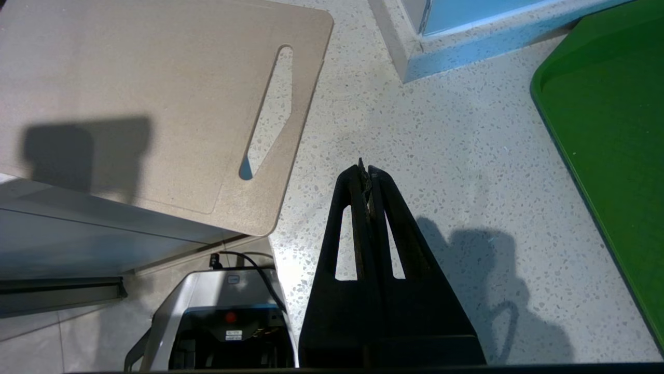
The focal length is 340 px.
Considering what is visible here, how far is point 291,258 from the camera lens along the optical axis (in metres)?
0.293

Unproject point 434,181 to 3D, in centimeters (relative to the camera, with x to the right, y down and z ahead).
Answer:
(9.1, -0.7, 29.8)

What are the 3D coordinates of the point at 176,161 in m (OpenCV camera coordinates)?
(-0.139, -0.024, 0.295)

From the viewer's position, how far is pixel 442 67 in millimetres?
314

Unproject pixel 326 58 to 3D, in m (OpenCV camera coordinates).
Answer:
(-0.007, -0.127, 0.327)

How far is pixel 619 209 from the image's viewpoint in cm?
27.8

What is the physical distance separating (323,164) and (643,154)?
0.280 m

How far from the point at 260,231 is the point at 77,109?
21.7cm

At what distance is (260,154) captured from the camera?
0.312m

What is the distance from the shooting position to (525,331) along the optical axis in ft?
0.868

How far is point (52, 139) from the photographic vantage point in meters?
0.299

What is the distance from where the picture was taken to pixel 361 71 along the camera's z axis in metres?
0.324

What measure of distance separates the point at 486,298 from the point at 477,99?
7.02 inches

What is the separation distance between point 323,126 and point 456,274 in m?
0.176

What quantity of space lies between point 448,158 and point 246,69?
0.683 ft

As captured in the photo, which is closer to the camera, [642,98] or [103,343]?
[642,98]

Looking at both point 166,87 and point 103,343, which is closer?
point 166,87

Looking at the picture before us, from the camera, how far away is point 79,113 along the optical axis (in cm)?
31.5

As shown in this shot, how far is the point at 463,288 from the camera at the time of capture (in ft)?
0.906

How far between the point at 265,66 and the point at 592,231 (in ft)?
1.071

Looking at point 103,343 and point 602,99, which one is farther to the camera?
point 103,343
